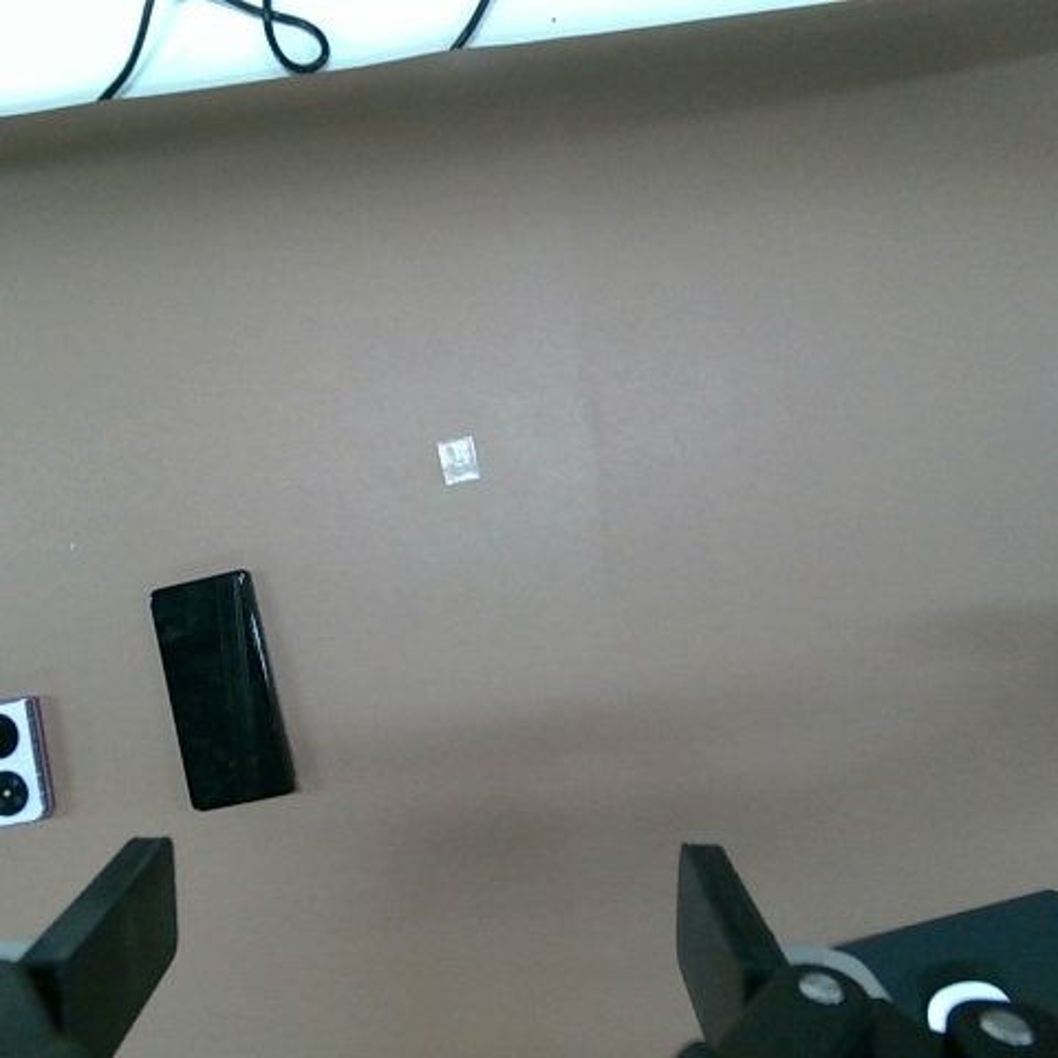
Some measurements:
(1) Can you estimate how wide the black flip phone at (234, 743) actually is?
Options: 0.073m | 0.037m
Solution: 0.073m
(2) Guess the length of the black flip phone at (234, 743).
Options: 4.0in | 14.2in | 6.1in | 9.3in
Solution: 6.1in
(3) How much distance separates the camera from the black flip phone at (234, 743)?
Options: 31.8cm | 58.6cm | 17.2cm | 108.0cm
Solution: 58.6cm
